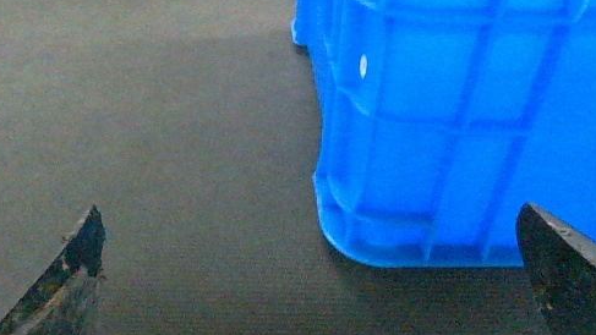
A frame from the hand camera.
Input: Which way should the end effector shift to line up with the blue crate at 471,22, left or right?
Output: Right
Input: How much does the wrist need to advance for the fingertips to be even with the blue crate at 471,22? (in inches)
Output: Approx. 3.8 in
